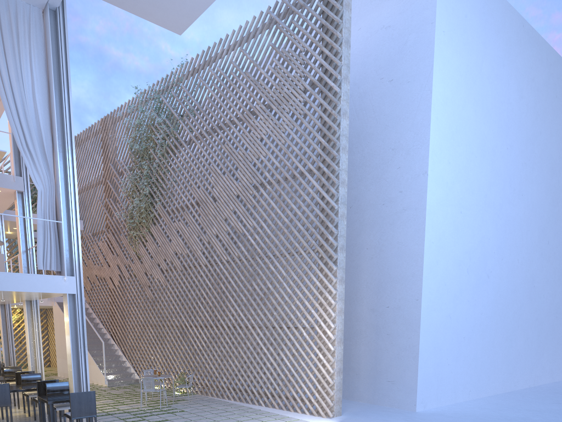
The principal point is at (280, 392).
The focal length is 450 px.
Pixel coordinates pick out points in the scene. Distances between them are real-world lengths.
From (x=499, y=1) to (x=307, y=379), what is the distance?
480 centimetres

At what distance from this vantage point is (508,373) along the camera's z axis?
20.9ft

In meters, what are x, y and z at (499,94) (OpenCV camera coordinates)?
(2.57, -3.51, 5.32)

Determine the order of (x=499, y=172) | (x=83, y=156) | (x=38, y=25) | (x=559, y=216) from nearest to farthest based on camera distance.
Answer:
(x=38, y=25) → (x=499, y=172) → (x=559, y=216) → (x=83, y=156)

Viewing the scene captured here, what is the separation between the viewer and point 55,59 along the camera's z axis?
163 inches

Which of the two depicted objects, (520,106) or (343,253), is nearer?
(343,253)

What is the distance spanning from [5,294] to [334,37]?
402cm

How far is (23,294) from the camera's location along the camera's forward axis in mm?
4500

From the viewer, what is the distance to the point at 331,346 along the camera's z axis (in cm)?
448

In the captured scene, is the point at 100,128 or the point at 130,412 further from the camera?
the point at 100,128

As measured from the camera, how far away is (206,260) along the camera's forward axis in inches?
224

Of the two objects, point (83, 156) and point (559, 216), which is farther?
point (83, 156)

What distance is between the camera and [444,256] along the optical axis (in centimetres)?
498

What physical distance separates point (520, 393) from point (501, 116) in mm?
3513

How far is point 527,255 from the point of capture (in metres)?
6.31

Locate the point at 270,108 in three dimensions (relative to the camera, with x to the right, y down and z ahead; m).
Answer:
(-0.12, -3.08, 4.90)

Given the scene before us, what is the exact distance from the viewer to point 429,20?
14.5 ft

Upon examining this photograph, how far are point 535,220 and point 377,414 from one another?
156 inches

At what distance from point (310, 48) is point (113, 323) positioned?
4.95 m

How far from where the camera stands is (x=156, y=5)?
4.33m

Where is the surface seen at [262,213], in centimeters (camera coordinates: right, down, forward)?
(-21, -195, 492)

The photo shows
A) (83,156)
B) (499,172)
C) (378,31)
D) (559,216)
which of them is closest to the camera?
(378,31)

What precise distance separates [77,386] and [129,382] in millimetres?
2398
